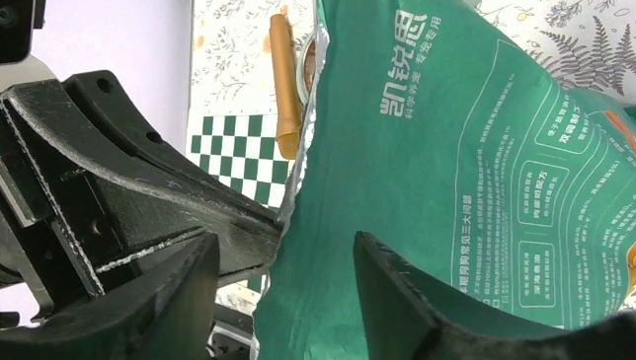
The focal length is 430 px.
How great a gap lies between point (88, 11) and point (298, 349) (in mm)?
887

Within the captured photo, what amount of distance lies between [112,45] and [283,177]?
48.7cm

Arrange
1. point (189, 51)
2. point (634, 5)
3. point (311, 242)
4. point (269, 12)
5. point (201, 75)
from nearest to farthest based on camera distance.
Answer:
point (311, 242)
point (634, 5)
point (269, 12)
point (201, 75)
point (189, 51)

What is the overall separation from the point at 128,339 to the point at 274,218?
0.092 metres

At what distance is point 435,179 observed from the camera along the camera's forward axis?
0.162 metres

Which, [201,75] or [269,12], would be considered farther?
[201,75]

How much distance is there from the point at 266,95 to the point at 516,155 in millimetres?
572

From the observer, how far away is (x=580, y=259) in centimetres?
19.8

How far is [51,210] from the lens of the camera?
0.513 feet

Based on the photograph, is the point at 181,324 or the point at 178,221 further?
the point at 178,221

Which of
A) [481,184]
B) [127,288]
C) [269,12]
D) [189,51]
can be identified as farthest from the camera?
[189,51]

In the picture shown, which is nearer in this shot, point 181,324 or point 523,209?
point 181,324

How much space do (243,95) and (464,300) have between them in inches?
27.80

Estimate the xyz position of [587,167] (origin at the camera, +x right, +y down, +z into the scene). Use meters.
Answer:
(0.114, -0.005, 0.189)

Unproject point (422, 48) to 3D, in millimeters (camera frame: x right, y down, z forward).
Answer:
(35, -44, 147)

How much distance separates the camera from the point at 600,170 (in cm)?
19.1

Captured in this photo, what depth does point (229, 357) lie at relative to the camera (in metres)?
0.671

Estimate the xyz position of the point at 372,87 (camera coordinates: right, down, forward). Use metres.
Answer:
(0.018, -0.030, 0.142)

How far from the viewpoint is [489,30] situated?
155mm

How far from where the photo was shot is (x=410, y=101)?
15.2 cm

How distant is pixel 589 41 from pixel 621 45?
0.084 feet

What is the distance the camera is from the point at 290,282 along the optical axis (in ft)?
0.473

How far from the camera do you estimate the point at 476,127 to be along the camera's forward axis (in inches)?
6.67
